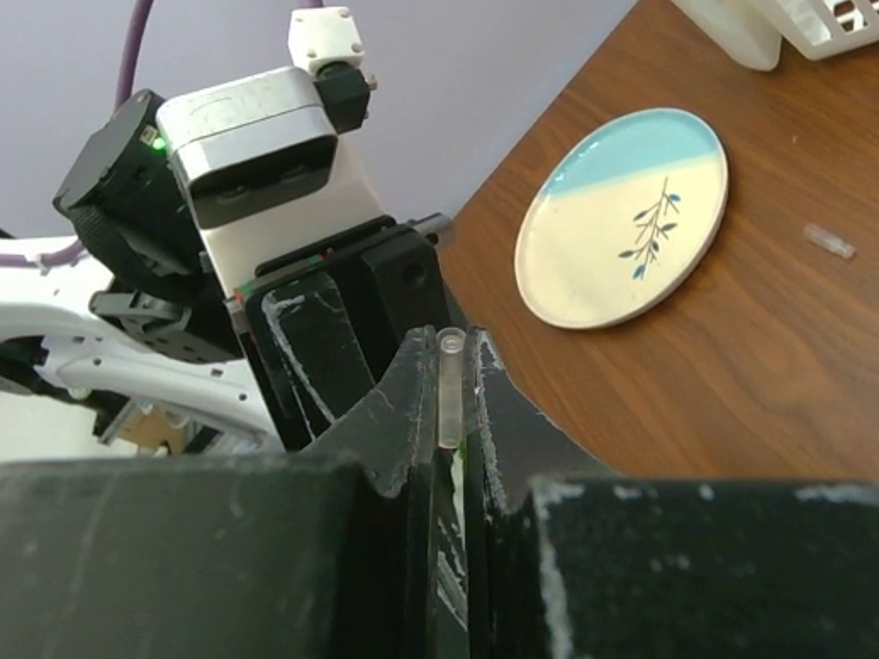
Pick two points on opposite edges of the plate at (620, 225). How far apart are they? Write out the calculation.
Real size ≈ 20.3 cm
Opposite edges: (534, 309), (711, 131)
Size in pixels = √((711 - 534)² + (309 - 131)²) = 251 px
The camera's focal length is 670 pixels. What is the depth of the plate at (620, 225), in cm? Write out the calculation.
Depth = focal length · real size / size in pixels = 670 · 20.3 / 251 = 54.2 cm
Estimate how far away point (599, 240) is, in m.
0.56
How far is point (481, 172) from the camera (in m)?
0.78
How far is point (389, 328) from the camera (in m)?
0.21
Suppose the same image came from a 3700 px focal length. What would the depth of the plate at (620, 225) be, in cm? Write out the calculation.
Depth = focal length · real size / size in pixels = 3700 · 20.3 / 251 = 299.2 cm
